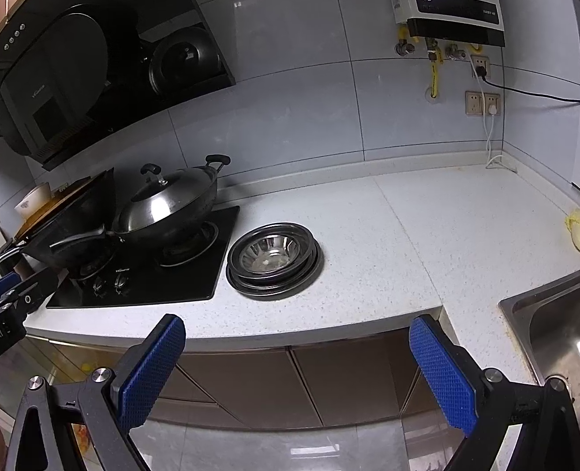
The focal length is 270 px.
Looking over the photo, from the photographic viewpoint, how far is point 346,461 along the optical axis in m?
0.764

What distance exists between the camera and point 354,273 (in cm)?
51.1

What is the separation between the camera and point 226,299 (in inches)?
20.74

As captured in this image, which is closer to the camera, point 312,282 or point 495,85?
point 312,282

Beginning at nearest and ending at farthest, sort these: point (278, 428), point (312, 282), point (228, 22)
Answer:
1. point (312, 282)
2. point (228, 22)
3. point (278, 428)

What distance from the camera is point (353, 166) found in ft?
2.707

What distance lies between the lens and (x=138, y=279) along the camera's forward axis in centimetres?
64.4

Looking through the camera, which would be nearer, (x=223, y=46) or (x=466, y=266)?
(x=466, y=266)

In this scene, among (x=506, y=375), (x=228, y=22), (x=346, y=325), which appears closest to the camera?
(x=506, y=375)

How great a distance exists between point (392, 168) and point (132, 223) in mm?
775

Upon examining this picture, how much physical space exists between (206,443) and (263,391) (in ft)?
2.203

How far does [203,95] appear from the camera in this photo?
0.662 meters

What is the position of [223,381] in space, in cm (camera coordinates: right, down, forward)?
(-16.0, 35.1, 57.4)

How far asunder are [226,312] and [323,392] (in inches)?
13.36

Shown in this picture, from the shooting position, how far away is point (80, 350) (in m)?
0.565

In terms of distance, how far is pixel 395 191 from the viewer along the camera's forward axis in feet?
2.413

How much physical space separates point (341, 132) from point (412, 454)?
3.844ft

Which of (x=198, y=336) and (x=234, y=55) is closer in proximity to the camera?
(x=198, y=336)

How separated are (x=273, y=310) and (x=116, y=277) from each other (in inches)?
20.45

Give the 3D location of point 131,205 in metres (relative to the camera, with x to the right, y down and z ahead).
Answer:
(-0.395, -0.075, 0.595)

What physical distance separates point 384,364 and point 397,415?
0.533 meters

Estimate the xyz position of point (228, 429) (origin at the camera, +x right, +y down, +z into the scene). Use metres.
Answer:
(-0.271, 0.846, 0.950)

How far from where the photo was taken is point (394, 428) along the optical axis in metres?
0.818
